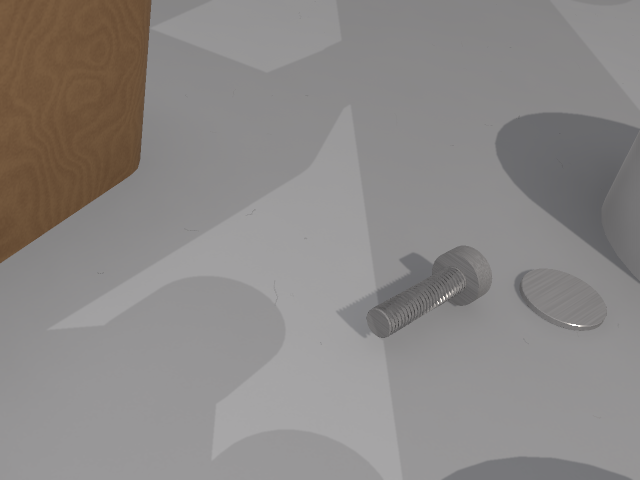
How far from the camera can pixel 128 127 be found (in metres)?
0.213

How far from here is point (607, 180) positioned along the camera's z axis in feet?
0.946

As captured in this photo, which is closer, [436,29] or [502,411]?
[502,411]

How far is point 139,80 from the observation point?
0.209m

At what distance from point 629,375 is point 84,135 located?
0.511 feet

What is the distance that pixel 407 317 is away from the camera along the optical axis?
0.183 meters

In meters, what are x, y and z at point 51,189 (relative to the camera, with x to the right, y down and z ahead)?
(-0.068, -0.013, 0.190)

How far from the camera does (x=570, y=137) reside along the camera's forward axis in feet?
1.032

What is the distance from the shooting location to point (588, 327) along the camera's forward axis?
0.680 feet

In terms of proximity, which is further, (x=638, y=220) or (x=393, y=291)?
(x=638, y=220)

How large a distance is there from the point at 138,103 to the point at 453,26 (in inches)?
9.42

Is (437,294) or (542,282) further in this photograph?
(542,282)

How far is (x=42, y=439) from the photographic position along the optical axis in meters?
0.145

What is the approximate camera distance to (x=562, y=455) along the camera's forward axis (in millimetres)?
169

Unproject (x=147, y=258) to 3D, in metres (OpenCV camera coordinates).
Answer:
(-0.045, 0.005, 0.195)

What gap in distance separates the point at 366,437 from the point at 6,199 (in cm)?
9.9

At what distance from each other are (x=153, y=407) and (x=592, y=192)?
19.0 centimetres

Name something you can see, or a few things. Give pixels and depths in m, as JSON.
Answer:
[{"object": "bolt", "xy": [449, 281], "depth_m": 0.196}]
